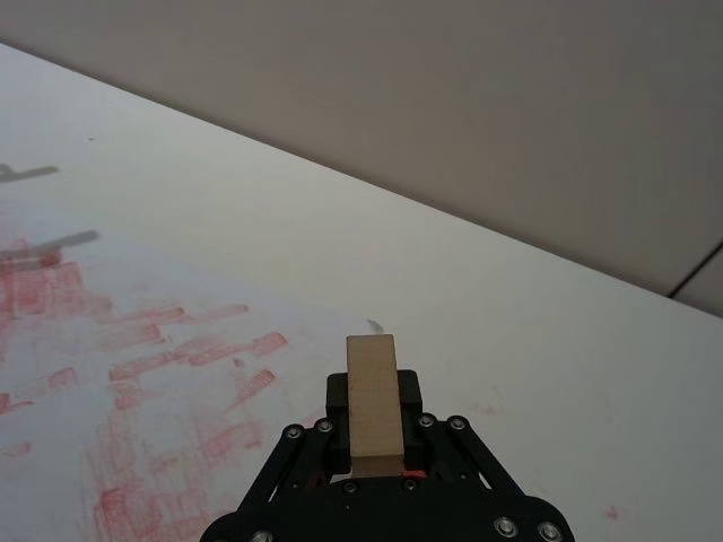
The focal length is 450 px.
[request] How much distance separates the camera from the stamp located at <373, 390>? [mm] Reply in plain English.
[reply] By my estimate, the stamp located at <373, 390> is 150 millimeters from the camera.
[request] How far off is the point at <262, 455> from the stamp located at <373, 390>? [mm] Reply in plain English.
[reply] The straight-line distance between the stamp located at <373, 390> and the point at <262, 455> is 112 millimeters.
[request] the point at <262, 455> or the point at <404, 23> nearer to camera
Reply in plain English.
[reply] Of the point at <262, 455> and the point at <404, 23>, the lower depth value goes to the point at <262, 455>.
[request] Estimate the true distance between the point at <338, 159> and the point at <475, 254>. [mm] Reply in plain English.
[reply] The segment joining the point at <338, 159> and the point at <475, 254> has a length of 166 millimeters.
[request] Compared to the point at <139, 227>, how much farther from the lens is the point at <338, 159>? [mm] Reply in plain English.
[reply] From the camera, the point at <338, 159> is more distant than the point at <139, 227> by 115 millimeters.
